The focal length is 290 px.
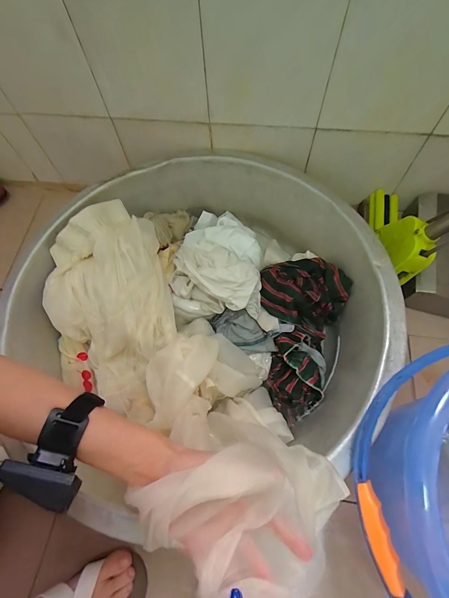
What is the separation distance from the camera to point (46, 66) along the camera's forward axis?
1.781 ft

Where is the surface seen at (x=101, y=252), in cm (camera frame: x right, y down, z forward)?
(-21.8, -8.3, 50.6)

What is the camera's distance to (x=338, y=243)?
21.46 inches

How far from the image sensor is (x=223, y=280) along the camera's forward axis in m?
0.52

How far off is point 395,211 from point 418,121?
17.5 cm

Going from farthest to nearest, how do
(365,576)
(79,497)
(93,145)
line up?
(93,145) → (365,576) → (79,497)

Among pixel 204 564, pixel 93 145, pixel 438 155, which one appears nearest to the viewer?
pixel 204 564

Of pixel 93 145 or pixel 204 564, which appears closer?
pixel 204 564

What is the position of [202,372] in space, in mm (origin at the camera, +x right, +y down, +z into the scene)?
(-32, 107, 413)

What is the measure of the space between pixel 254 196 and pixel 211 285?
0.24 meters

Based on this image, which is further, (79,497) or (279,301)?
(279,301)

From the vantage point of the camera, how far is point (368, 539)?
1.016 feet

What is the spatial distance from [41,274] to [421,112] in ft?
2.41

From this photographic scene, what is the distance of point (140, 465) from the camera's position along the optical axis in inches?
11.11

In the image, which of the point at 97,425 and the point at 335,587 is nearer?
the point at 97,425

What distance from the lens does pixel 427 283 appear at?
1.796 ft

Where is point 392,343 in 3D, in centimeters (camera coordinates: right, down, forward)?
(24.1, 6.4, 41.0)

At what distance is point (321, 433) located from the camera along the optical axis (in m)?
0.41

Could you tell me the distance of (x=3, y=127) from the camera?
0.64 meters

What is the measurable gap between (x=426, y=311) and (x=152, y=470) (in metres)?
0.58

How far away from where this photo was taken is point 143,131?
621mm

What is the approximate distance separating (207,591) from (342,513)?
29.9 centimetres

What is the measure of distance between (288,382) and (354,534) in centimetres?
25.4
